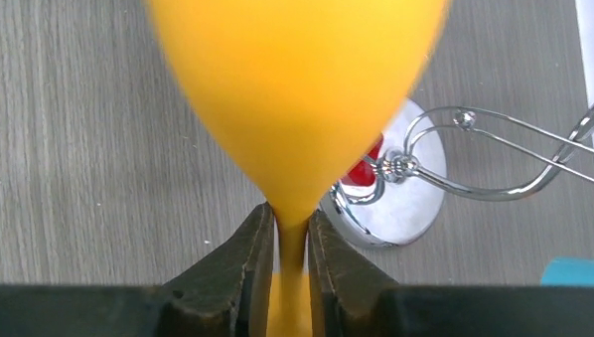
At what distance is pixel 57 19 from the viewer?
10.82 inches

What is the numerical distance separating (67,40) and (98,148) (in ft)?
0.239

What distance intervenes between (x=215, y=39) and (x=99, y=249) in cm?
22.5

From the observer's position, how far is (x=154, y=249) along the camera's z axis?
0.966ft

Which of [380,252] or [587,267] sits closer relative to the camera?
[587,267]

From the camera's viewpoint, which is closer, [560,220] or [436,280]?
[436,280]

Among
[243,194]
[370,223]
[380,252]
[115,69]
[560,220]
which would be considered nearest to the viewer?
[115,69]

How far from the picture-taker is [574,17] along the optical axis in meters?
0.612

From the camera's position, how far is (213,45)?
0.326 feet

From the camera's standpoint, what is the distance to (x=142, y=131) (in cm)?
29.6

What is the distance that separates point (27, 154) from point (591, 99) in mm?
698

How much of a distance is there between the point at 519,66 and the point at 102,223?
0.502 meters

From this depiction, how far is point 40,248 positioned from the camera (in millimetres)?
260

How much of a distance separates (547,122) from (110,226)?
1.748 ft

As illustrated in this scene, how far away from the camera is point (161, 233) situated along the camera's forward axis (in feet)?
0.975

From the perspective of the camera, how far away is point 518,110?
1.709 feet

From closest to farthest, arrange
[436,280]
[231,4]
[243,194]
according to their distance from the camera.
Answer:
[231,4] → [243,194] → [436,280]

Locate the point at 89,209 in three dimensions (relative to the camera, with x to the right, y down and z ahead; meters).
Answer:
(-0.133, 0.026, 0.276)

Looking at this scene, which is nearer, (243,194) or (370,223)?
(243,194)

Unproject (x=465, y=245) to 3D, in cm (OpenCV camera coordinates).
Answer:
(17.8, 8.1, 45.3)

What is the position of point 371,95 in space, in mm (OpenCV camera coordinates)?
(18, -18, 107)

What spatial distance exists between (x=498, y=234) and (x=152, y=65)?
1.321 ft

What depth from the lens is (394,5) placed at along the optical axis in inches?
3.84
